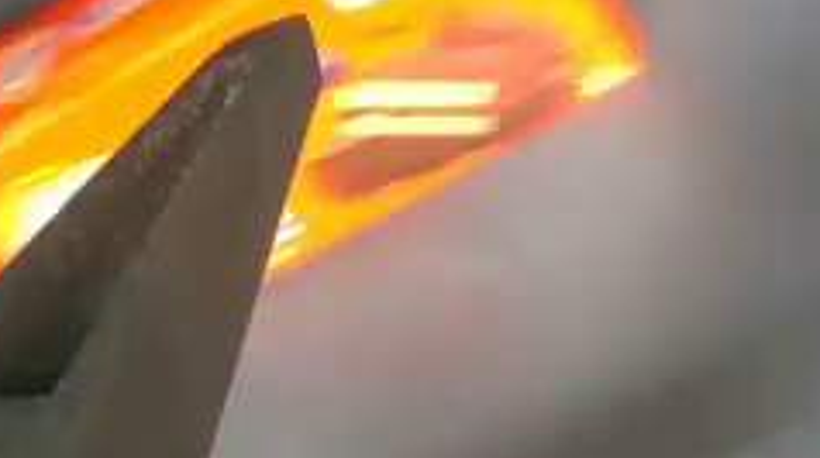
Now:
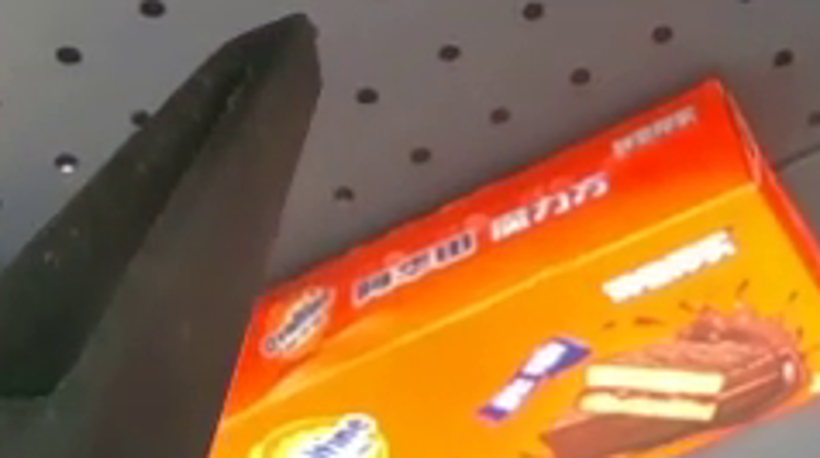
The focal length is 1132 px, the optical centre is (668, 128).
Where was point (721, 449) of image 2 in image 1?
[504, 163]
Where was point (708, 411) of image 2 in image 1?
[486, 124]
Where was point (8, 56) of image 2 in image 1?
out of view
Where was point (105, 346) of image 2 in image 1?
on the gripper
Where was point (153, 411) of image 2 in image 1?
on the gripper
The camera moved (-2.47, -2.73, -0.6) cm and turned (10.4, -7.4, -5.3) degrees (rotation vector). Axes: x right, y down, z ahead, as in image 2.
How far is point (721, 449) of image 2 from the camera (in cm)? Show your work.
Match in image 1: (504, 163)
Lens distortion: small
With the camera's turn undone = (504, 163) rotated by (-10.4, 7.4, 5.3) degrees = (637, 362)
Disparity in y = 362 − 449 = -87 px
Pixels from centre = 362 − 128 = 234 px
Depth = (focal length × move down − pixels from centre × move ahead) / disparity = (1132 × (-2.73) − 234 × (-0.6)) / (-87) = (-3090.36 − (-140.4)) / (-87) = -2949.96 / (-87) = 33.9 cm
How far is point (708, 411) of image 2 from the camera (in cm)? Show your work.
Match in image 1: (486, 124)
Lens distortion: small
With the camera's turn undone = (486, 124) rotated by (-10.4, 7.4, 5.3) degrees = (624, 320)
Disparity in y = 320 − 411 = -91 px
Pixels from centre = 320 − 128 = 192 px
Depth = (focal length × move down − pixels from centre × move ahead) / disparity = (1132 × (-2.73) − 192 × (-0.6)) / (-91) = (-3090.36 − (-115.2)) / (-91) = -2975.16 / (-91) = 32.7 cm
